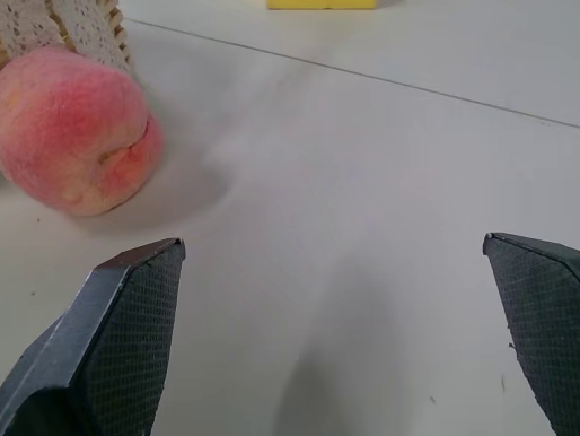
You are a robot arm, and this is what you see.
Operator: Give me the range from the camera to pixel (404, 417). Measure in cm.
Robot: 12.0 centimetres
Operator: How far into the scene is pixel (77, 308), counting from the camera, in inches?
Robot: 2.6 inches
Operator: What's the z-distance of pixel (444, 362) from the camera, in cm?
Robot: 13.2 centimetres
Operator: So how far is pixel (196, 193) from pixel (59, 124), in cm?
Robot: 5.9 centimetres
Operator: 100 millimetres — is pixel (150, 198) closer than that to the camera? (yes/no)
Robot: No
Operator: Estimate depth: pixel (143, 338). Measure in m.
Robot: 0.075 metres
